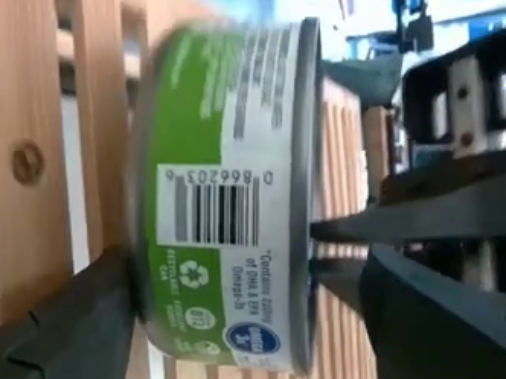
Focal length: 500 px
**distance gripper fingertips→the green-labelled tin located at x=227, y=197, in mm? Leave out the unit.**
23

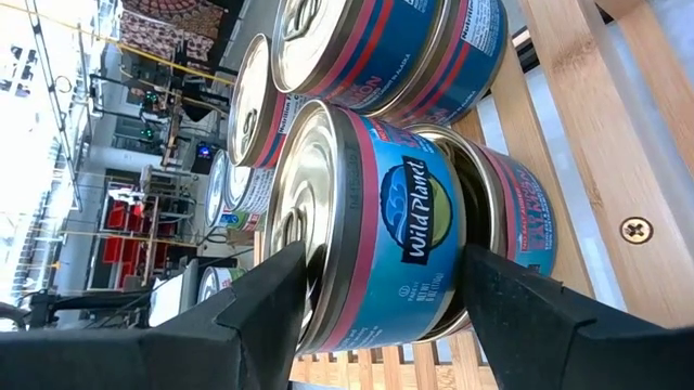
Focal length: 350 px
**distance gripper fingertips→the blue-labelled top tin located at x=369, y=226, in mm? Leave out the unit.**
22

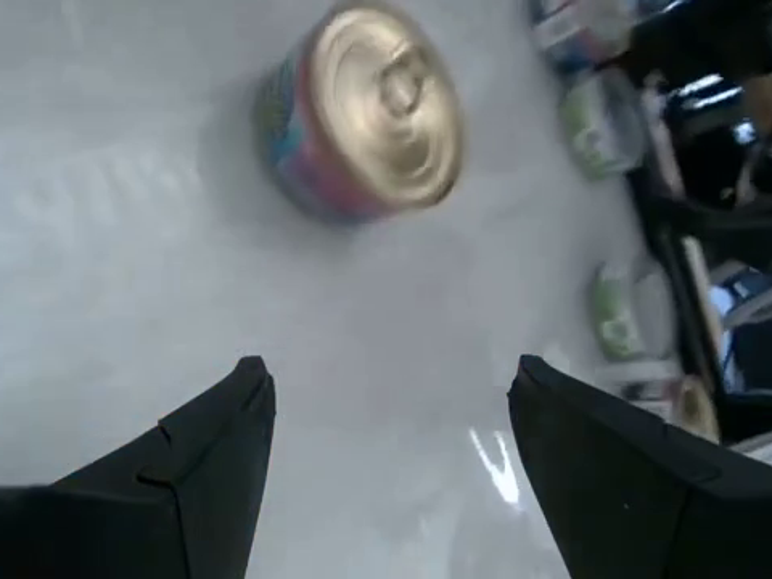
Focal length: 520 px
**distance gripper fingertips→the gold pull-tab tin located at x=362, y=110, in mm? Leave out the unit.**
126

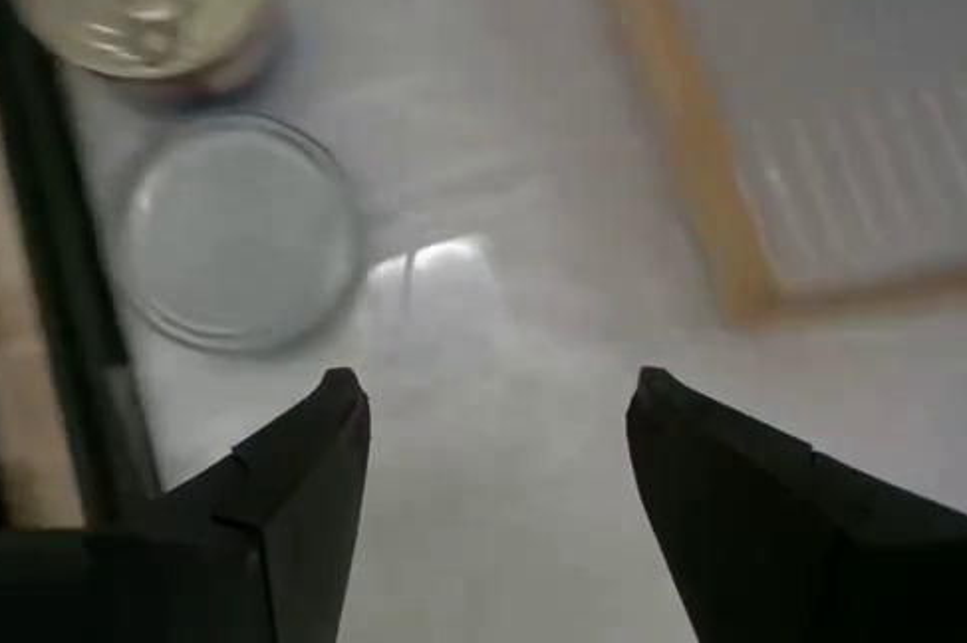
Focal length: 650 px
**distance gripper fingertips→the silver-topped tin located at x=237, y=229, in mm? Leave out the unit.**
182

